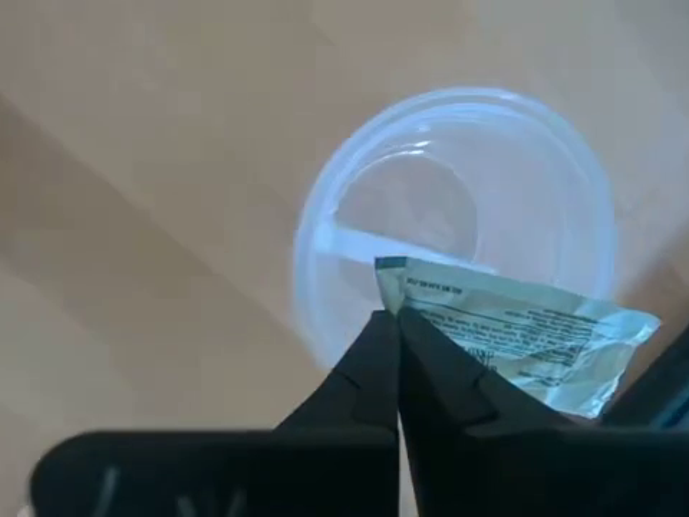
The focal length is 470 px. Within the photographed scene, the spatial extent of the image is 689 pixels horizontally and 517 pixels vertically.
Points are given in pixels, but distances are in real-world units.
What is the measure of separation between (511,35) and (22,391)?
23.6cm

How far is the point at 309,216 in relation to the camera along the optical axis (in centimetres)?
18.2

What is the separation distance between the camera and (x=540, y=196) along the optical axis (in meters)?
0.201

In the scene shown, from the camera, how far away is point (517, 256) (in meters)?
0.205

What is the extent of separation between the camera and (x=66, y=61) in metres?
0.154

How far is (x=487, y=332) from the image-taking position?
0.109 metres

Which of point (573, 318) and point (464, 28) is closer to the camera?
point (573, 318)

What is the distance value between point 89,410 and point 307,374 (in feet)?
0.290

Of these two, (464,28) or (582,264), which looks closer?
(464,28)

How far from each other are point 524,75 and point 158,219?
15.5cm

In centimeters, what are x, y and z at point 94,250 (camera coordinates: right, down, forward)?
(-9.3, -0.3, 17.0)

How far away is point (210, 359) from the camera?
0.618ft

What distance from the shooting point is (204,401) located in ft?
0.628

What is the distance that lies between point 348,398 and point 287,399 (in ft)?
0.477

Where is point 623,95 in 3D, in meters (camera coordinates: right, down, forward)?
(0.119, -0.070, 0.198)

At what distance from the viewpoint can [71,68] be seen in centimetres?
15.5

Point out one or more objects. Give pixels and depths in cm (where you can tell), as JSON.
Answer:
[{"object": "clear cup", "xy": [454, 173]}, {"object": "white-and-green Stevia packet", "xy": [518, 338], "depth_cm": 11.1}]

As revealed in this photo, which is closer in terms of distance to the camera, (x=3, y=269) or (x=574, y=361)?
(x=574, y=361)
